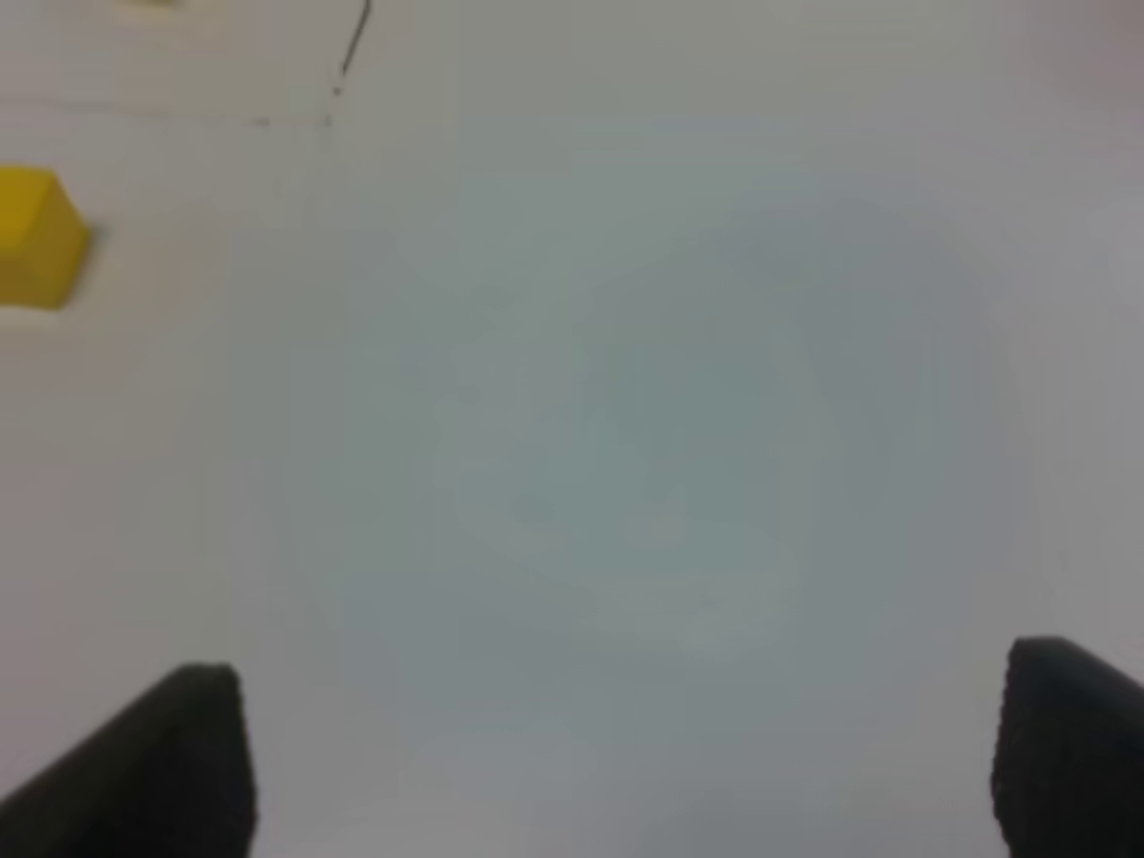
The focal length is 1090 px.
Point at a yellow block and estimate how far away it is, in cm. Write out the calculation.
Location: (36, 238)
Endpoints: (45, 168), (45, 310)
Size in pixels = 310 - 168 = 142 px
Actual size ≈ 5.3 cm
Depth = focal length · actual size / size in pixels = 1090 · 5.3 / 142 = 40.7 cm
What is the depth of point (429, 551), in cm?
37.9
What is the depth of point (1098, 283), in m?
0.46
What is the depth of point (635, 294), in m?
0.45
